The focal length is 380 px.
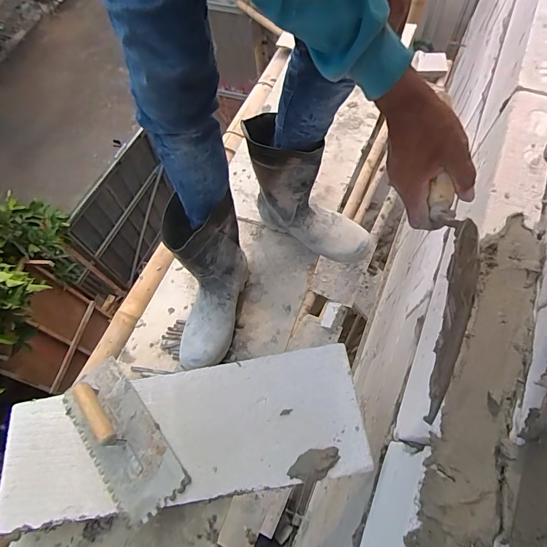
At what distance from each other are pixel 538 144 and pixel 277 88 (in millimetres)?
747

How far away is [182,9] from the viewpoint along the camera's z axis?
372 mm

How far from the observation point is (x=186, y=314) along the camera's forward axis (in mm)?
810

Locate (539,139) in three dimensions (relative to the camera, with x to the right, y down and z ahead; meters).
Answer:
(0.421, -0.212, 0.602)

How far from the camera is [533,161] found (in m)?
0.589

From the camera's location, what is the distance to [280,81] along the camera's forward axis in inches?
44.60

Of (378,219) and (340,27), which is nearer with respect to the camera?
(340,27)

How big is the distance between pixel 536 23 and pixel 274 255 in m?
0.658

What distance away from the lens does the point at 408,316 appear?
0.881 m

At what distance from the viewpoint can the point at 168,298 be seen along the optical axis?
83.6 centimetres

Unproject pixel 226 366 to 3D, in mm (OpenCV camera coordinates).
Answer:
(-81, 161, 656)

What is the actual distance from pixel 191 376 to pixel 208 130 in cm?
40.2

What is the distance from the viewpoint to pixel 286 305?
77.3 centimetres

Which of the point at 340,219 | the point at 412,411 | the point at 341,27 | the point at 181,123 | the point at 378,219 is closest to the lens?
the point at 341,27

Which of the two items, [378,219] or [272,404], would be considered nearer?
[272,404]

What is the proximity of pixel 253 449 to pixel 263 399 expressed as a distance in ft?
0.248

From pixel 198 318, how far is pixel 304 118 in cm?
40.5

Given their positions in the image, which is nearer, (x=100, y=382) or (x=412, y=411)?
(x=412, y=411)

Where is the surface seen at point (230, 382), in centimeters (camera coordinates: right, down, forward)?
(-7.2, 18.5, 64.3)

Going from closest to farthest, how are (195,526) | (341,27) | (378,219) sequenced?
1. (341,27)
2. (195,526)
3. (378,219)

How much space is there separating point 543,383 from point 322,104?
44.7 centimetres

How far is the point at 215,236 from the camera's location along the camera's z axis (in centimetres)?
62.8

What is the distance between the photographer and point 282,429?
59.6 cm
